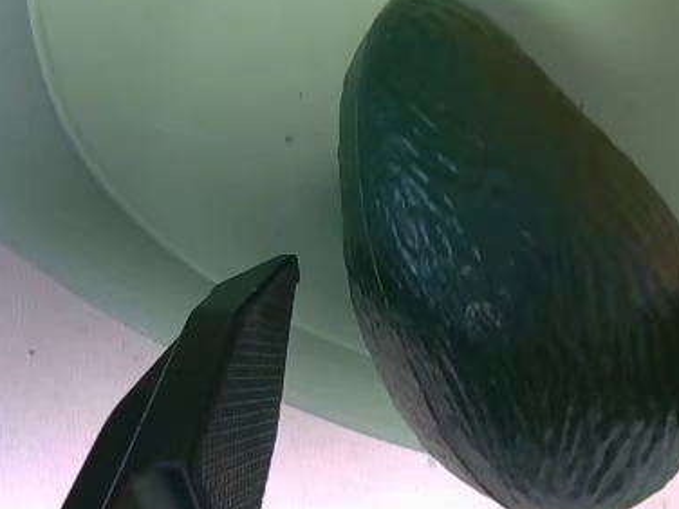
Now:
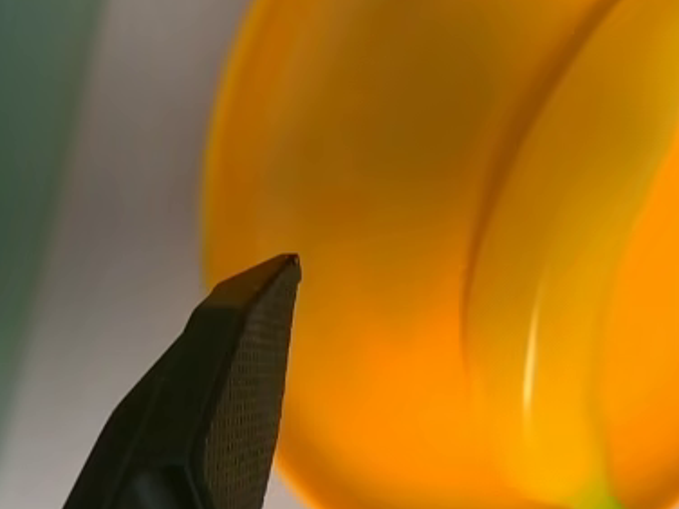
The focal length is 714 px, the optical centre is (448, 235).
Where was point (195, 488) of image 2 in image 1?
on the gripper
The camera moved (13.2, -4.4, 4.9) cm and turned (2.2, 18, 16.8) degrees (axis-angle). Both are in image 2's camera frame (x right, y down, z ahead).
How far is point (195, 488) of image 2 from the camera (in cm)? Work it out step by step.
In image 1: it moves with the camera, so can't triangulate
Depth ≈ 8.0 cm
